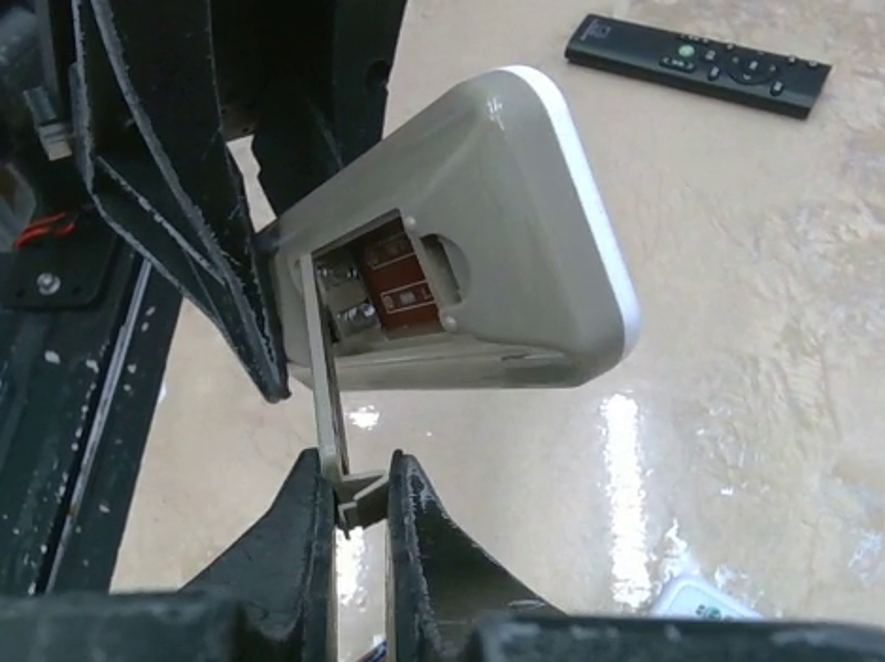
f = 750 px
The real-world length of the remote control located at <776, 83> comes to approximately 14.9 cm.
